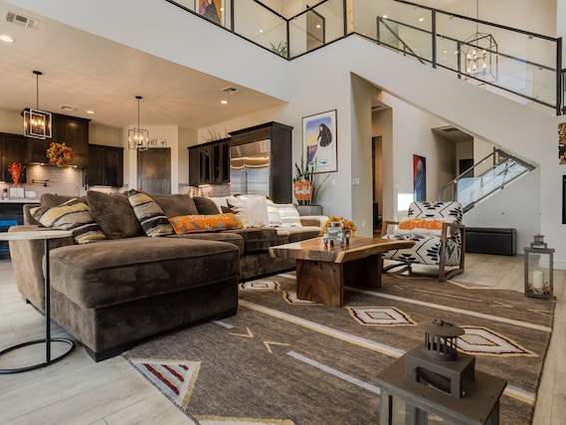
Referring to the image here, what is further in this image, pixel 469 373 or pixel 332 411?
pixel 332 411

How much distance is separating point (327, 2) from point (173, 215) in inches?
196

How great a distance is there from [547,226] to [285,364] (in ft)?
14.6

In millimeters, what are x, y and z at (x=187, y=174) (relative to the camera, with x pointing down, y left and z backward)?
(-995, 2522, -8318)

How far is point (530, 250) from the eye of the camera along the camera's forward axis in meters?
2.80

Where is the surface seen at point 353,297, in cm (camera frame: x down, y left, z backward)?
(73, -60, -278)

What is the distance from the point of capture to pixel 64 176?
733 cm

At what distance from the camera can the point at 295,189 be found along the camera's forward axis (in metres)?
5.50

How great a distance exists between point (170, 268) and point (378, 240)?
81.7 inches

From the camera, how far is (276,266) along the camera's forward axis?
3673mm

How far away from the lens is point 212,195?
816 cm

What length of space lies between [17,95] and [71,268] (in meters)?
5.98

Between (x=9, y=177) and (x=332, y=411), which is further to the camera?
(x=9, y=177)

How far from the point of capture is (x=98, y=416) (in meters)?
1.16

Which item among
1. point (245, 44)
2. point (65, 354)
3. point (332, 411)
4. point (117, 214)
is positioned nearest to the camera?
point (332, 411)

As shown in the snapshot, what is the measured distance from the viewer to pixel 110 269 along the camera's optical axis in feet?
5.09

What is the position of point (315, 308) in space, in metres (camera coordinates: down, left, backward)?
(0.73, -0.25, -2.47)

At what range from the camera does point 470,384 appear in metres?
0.72

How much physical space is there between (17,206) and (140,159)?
3.49 metres

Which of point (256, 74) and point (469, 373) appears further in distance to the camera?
point (256, 74)

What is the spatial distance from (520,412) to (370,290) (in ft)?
5.90

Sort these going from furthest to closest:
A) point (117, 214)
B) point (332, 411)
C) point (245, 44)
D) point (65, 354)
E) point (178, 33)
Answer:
point (245, 44) → point (178, 33) → point (117, 214) → point (65, 354) → point (332, 411)

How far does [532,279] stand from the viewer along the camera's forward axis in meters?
2.84
